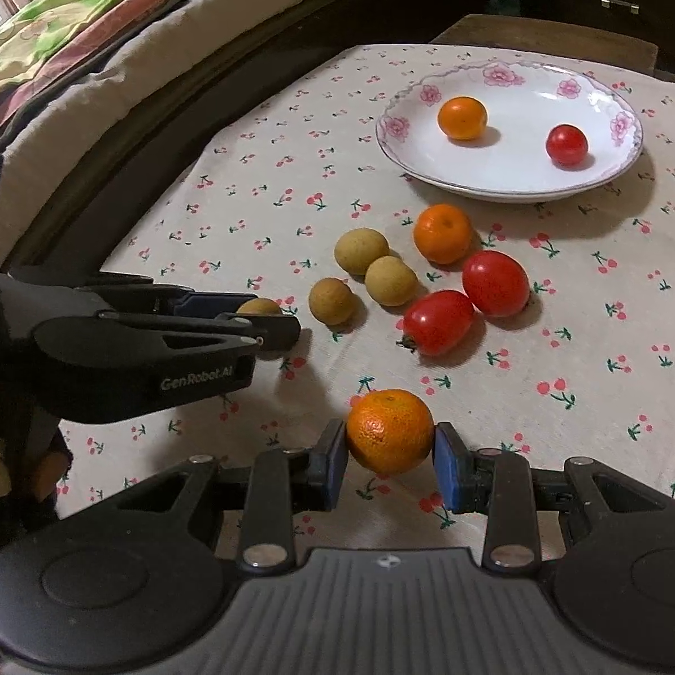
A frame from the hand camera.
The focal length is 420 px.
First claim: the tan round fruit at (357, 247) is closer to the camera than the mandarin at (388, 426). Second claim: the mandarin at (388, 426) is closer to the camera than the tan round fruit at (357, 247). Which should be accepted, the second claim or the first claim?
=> the second claim
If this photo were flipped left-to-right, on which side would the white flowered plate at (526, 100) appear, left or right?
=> left
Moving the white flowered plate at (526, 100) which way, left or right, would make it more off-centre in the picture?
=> right
